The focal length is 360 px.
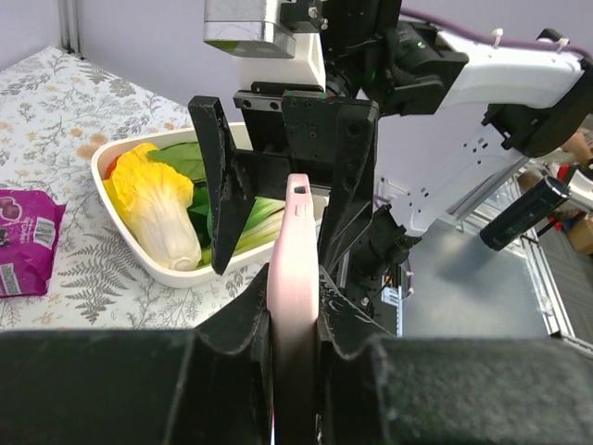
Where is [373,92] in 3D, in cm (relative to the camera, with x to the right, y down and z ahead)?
(6.5, -11.4, 30.7)

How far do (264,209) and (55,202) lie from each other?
0.307 m

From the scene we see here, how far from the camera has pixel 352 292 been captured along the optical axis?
2.107 feet

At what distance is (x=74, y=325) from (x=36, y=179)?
26.2 cm

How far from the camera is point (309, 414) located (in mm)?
89

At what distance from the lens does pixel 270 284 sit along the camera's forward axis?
98 millimetres

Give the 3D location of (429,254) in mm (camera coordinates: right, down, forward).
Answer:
(296, 64, 810)

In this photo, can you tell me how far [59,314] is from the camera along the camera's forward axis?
0.458 metres

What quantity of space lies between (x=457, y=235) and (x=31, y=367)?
960 mm

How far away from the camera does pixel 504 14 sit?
633 millimetres

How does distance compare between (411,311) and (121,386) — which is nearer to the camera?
(121,386)

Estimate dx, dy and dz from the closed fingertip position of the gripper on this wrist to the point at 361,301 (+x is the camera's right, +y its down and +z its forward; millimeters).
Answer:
(115, 115, 491)

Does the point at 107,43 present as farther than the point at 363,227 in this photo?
Yes

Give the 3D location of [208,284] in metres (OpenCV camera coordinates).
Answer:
(-0.139, 0.091, 0.564)

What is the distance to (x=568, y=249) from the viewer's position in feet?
9.266

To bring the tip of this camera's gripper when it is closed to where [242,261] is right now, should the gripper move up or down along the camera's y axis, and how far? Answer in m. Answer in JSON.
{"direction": "down", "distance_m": 0.035}

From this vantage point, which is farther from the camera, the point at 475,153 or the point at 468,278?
the point at 468,278

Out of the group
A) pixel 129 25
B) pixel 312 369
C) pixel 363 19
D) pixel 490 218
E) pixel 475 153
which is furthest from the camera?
pixel 490 218

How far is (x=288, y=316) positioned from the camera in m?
0.091

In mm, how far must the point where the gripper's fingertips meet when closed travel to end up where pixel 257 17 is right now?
127

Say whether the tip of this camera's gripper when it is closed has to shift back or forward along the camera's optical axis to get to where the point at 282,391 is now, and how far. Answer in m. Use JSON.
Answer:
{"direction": "back", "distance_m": 0.059}

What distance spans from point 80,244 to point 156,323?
16.6 centimetres

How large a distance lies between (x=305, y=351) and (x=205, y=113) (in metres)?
0.187

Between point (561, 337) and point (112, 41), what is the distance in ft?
3.892

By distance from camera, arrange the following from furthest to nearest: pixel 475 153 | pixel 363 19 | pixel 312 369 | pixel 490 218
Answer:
pixel 490 218
pixel 475 153
pixel 363 19
pixel 312 369

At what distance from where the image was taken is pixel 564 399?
30 mm

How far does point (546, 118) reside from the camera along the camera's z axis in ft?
1.389
